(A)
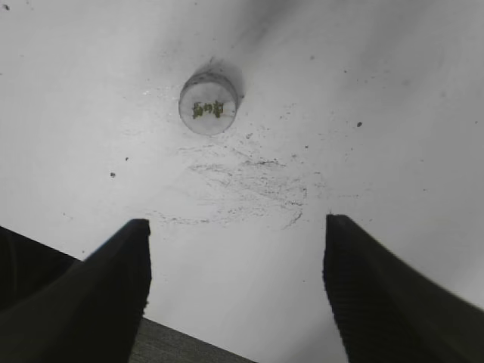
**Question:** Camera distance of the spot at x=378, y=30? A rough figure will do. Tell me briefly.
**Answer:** Close to 0.18 m.

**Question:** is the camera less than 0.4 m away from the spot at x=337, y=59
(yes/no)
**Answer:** Yes.

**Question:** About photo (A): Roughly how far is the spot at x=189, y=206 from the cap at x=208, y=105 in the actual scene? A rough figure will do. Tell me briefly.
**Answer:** I'd say 0.07 m.

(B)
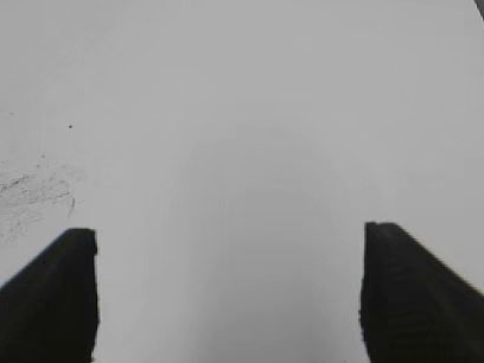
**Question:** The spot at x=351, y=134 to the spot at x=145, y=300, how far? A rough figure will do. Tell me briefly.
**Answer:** It's about 0.19 m.

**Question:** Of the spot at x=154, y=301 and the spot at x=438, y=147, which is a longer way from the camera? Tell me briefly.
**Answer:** The spot at x=438, y=147 sits farther back.

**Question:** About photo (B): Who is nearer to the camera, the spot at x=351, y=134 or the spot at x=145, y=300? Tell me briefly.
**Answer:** The spot at x=145, y=300 is in front.

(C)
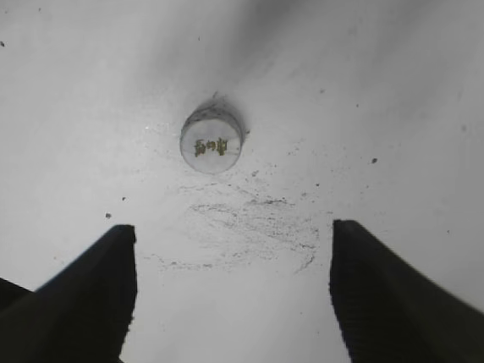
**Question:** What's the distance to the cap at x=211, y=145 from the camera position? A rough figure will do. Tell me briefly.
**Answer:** Approximately 0.19 m.

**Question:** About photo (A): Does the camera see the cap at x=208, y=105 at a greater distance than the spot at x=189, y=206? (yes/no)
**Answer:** No.

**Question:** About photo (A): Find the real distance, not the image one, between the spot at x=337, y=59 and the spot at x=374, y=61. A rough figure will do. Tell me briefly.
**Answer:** Looks like 0.02 m.

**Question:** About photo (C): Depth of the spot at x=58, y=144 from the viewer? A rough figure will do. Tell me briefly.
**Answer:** Close to 0.20 m.

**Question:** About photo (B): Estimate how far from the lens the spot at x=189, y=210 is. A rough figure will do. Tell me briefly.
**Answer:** The depth is 0.40 m.

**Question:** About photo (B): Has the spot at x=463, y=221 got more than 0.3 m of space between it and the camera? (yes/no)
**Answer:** Yes.

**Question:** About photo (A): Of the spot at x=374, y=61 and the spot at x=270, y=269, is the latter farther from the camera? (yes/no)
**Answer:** Yes.

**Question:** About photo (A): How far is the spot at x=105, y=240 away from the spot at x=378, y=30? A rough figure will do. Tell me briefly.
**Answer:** Roughly 0.19 m in a straight line.

